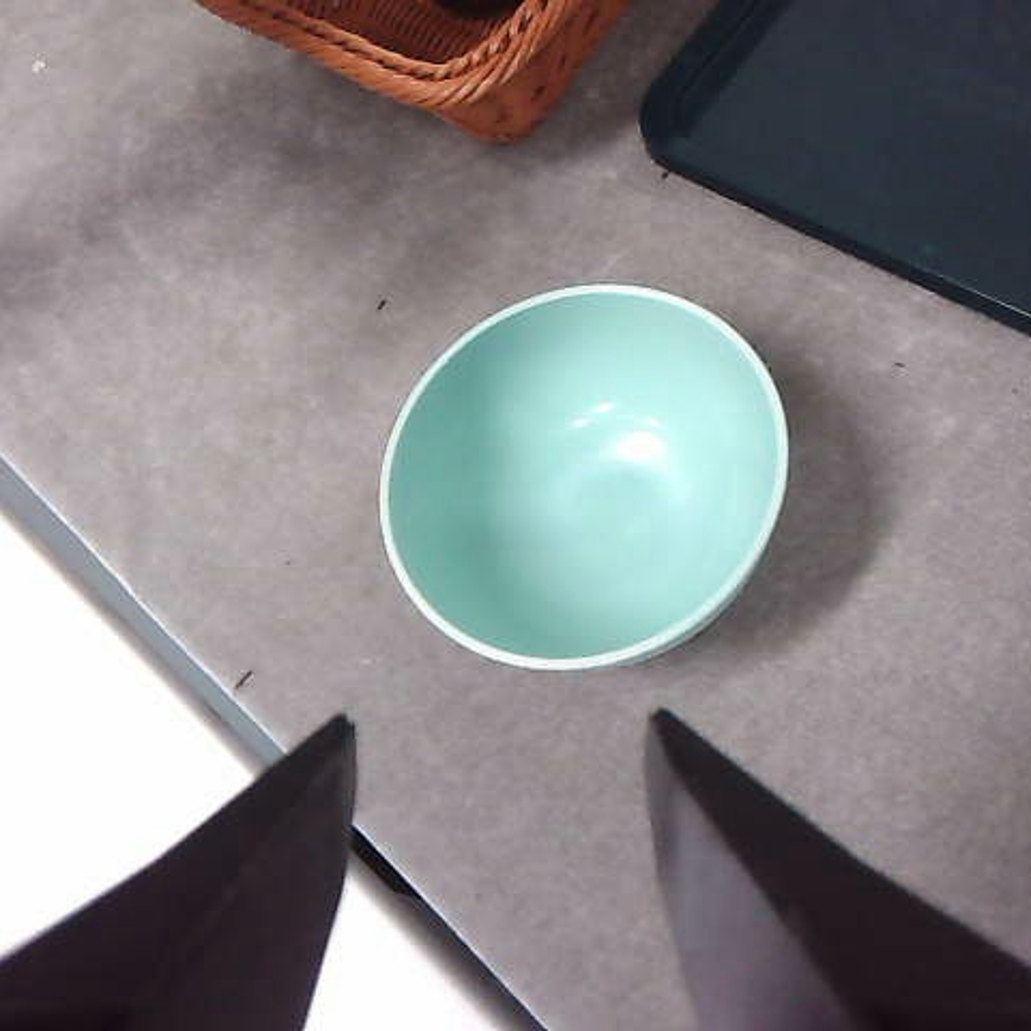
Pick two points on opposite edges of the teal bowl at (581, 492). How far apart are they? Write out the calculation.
Real size ≈ 12.3 cm
Edges: (383, 477), (785, 477)
Apparent size = 785 − 383 = 402 px
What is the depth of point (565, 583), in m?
0.320
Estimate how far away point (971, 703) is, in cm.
27.1
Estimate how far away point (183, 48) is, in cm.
49.6
